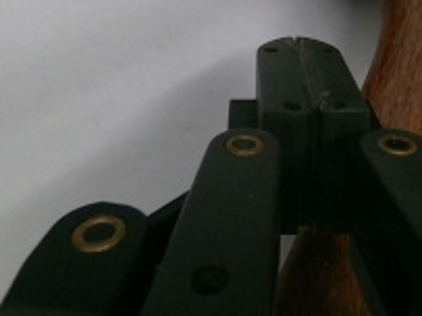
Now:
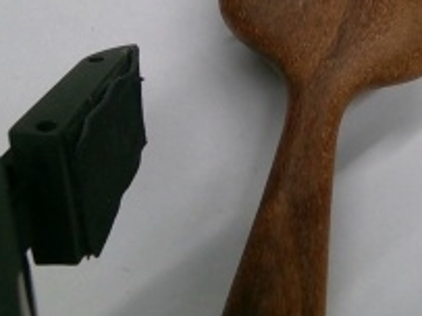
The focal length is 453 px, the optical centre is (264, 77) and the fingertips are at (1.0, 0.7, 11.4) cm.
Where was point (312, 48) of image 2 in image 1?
out of view
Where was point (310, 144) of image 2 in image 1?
[413, 87]
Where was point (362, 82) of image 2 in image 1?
out of view
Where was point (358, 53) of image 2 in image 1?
out of view
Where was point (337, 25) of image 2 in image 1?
out of view
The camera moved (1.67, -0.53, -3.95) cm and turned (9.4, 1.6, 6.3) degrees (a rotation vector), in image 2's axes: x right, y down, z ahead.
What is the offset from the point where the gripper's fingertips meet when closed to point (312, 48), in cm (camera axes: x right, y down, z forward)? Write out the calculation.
Match in image 1: out of view, so can't triangulate
Depth ≈ 14.5 cm
Right of the camera = (x − centre x) × depth ÷ focal length = (312 − 264) × 14.5 ÷ 453 = 1.5 cm
Down from the camera = (y − centre y) × depth ÷ focal length = (48 − 77) × 14.5 ÷ 453 = -0.9 cm
Offset = (right, down, depth) − fingertips = (1.5, -0.9, 14.5) − (1.0, 0.7, 11.4) = (0.5, -1.6, 3.1) cm
Would closing now pinch that exact spot? no
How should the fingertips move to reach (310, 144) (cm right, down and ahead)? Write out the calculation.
Match in image 1: (413, 87)
Lens distortion: small
Corrected for the turn = (413, 87) rotated by (-9.4, -1.6, -6.3) degrees = (405, 146)
Disparity in x = 405 − 310 = 95 px
Pixels from centre = 405 − 264 = 141 px
Depth = (focal length × move right − pixels from centre × move ahead) ÷ disparity = (453 × 1.67 − 141 × (-3.95)) ÷ 95 = (756.51 − (-556.95)) ÷ 95 = 1313.46 ÷ 95 = 13.8 cm
Right of the camera = (x − centre x) × depth ÷ focal length = (310 − 264) × 13.8 ÷ 453 = 1.4 cm
Down from the camera = (y − centre y) × depth ÷ focal length = (144 − 77) × 13.8 ÷ 453 = 2.0 cm
Offset = (right, down, depth) − fingertips = (1.4, 2.0, 13.8) − (1.0, 0.7, 11.4) = (0.4, 1.3, 2.4) cm
Would closing now pinch that exact spot? no
